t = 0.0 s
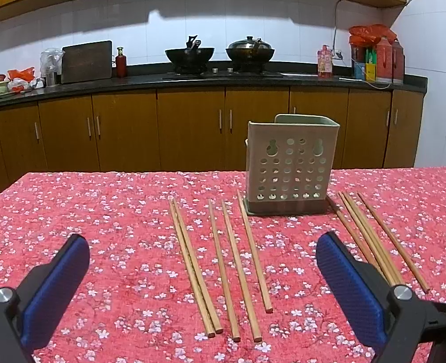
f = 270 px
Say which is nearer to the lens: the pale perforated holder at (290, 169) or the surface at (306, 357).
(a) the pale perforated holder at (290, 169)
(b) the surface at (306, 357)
b
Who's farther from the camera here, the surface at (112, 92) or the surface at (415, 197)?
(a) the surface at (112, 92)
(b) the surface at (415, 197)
a
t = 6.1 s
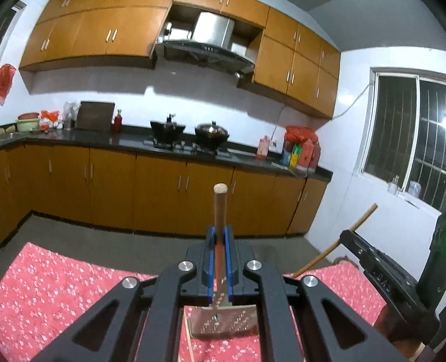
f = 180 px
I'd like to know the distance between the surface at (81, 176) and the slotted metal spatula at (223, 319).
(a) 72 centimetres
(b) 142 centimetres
b
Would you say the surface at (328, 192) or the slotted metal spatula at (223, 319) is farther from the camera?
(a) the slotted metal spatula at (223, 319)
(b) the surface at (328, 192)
b
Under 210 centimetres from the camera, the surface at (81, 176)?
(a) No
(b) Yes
b
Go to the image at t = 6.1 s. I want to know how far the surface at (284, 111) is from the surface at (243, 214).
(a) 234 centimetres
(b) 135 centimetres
b
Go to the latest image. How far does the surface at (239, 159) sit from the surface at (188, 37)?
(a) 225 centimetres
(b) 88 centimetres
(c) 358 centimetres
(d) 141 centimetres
d
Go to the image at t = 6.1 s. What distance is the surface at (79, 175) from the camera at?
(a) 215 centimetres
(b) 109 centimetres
b
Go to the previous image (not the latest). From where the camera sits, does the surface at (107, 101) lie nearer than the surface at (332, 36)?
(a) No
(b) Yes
b
